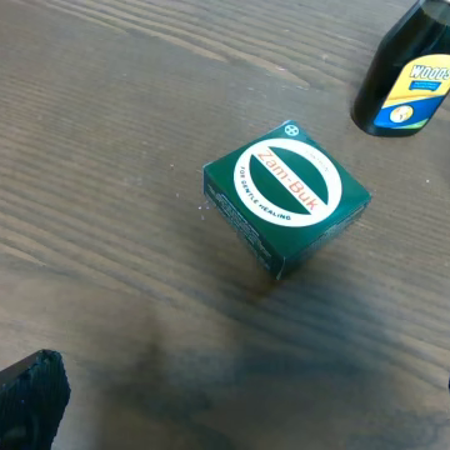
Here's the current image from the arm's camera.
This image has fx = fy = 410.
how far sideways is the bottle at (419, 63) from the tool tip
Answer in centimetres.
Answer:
I'd say 9.4 cm to the right.
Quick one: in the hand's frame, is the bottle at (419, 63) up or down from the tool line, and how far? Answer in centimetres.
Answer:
Move the gripper 5.5 cm up.
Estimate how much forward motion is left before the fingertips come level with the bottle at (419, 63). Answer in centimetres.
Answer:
About 16.8 cm, forward only.
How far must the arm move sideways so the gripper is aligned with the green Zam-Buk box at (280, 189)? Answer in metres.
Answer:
About 0.016 m to the right.
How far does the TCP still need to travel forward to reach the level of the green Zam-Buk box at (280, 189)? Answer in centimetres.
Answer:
Approximately 12.3 cm.
